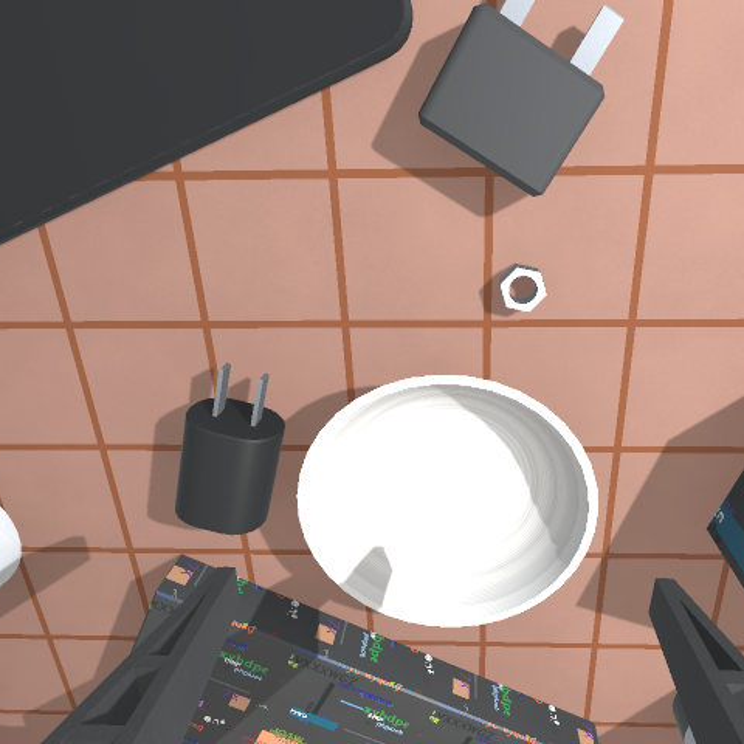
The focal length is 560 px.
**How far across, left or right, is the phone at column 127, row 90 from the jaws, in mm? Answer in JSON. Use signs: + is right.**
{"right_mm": -89}

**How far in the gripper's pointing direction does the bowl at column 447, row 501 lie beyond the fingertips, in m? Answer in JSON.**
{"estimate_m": 0.078}

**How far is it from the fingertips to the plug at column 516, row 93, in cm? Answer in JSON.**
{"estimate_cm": 12.3}

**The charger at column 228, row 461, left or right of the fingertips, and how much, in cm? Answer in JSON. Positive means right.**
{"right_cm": -7.0}

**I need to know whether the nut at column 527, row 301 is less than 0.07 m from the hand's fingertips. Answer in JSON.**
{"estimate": false}

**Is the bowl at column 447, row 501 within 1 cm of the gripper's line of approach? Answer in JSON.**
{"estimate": false}

